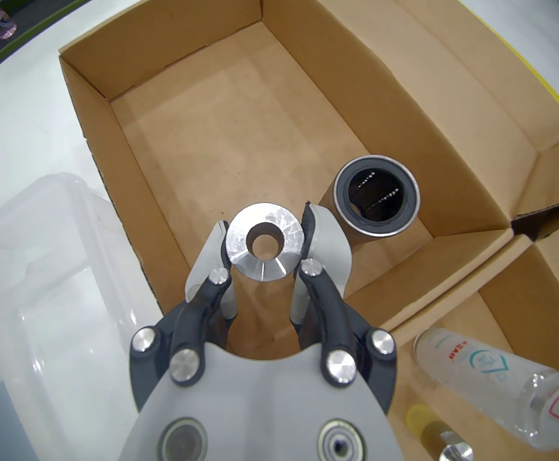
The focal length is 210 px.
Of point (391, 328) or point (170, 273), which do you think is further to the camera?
point (170, 273)

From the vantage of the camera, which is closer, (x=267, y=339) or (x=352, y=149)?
(x=267, y=339)

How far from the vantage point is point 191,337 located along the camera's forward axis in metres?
0.064

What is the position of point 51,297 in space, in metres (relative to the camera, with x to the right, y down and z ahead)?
(-0.216, 0.076, 0.194)

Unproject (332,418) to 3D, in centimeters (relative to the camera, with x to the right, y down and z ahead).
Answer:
(1.5, 4.7, 4.7)

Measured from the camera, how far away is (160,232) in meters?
0.175

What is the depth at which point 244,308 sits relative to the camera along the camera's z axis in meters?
0.179

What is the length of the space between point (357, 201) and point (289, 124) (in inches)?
4.12

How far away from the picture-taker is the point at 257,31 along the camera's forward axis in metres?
0.234

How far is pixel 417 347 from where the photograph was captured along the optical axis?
0.534ft

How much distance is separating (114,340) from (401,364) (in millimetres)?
252

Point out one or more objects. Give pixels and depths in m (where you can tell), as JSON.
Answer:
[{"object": "round bore", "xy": [267, 263], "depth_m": 0.105}, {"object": "clear plastic bottle", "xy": [475, 384]}]

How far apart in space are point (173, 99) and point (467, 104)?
28.6 centimetres

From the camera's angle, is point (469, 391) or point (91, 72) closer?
point (469, 391)

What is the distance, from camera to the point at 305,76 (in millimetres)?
219

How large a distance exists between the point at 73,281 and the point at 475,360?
0.327 metres

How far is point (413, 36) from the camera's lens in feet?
0.662

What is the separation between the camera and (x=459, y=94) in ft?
0.555
